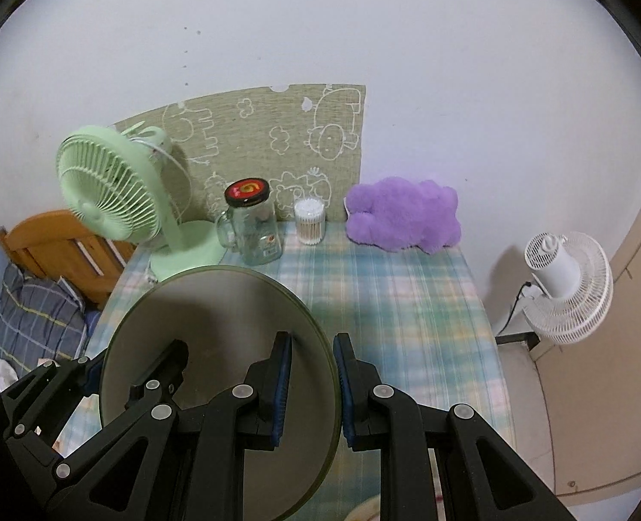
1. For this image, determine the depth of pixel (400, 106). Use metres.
Depth: 0.378 metres.
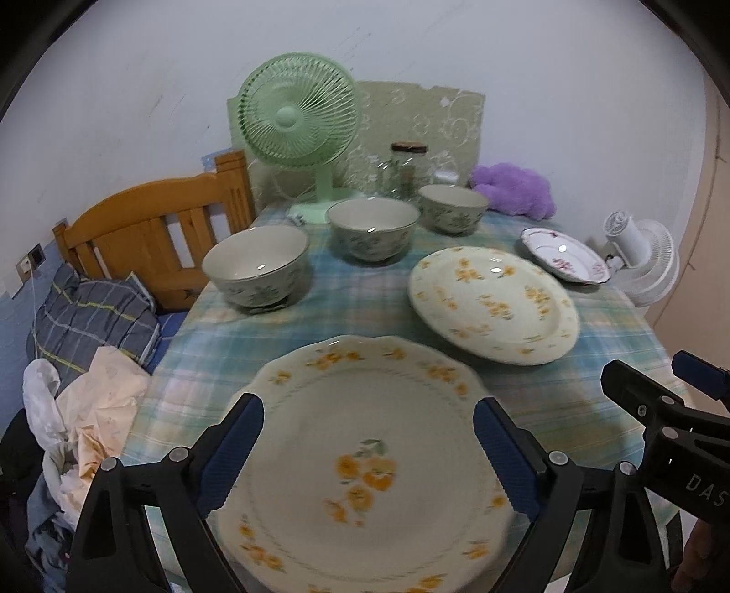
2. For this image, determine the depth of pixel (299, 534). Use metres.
Depth: 0.141 metres.
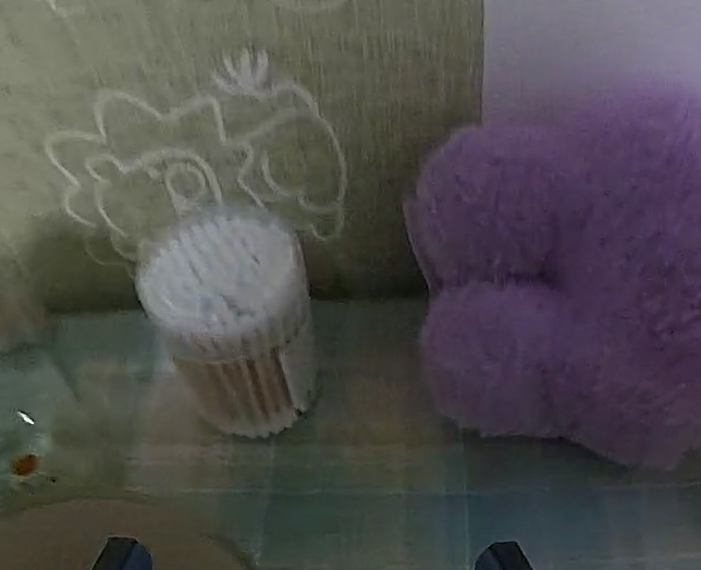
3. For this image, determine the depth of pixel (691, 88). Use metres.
Depth: 0.224 metres.
